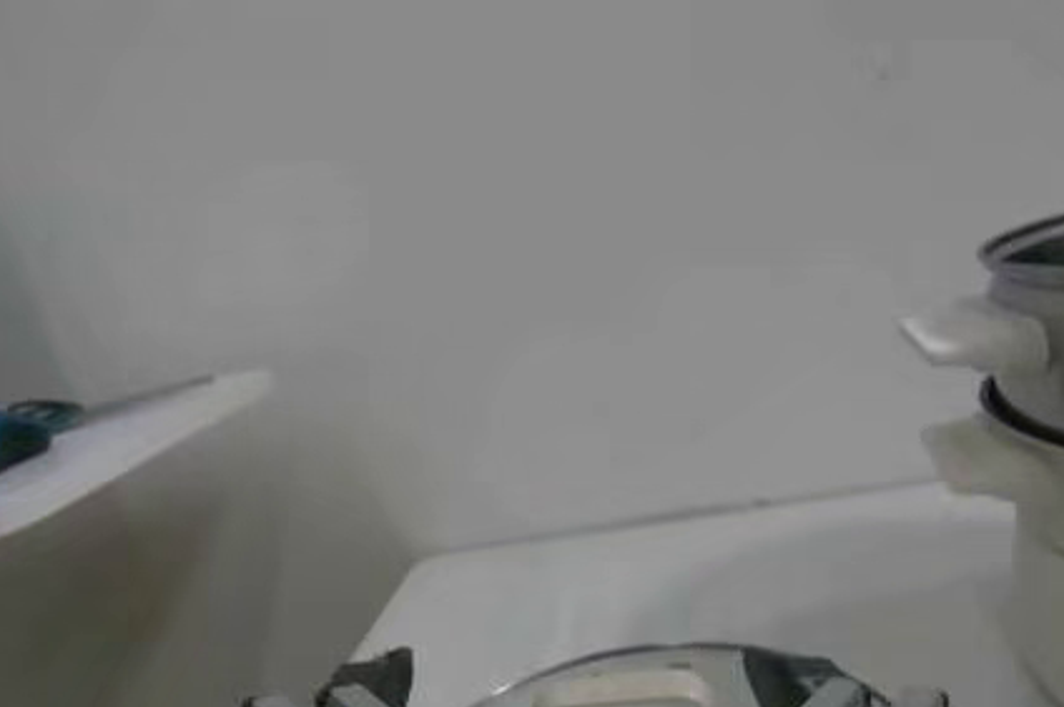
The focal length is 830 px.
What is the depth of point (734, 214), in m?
0.66
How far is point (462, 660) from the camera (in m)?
0.58
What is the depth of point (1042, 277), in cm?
32.8
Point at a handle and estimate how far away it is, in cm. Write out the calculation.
Pixel: (972, 334)
Edges: (907, 335), (1045, 335)
Apparent size = 1045 − 907 = 138 px
Physical size ≈ 5.7 cm
Distance from the camera = focal length × physical size ÷ apparent size = 830 × 5.7 ÷ 138 = 34.3 cm
